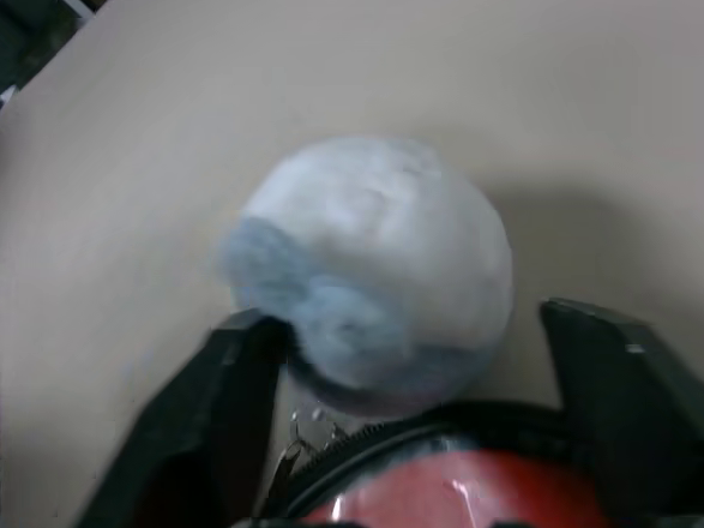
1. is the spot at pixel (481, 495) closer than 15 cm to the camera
yes
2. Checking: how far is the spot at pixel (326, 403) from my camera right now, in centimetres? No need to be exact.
10 cm
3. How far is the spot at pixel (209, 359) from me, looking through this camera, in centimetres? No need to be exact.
7 cm
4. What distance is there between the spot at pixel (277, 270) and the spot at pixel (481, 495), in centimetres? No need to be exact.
7 cm
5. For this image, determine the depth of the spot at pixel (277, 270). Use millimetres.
85 mm
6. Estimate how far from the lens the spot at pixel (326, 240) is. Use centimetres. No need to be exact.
8 cm
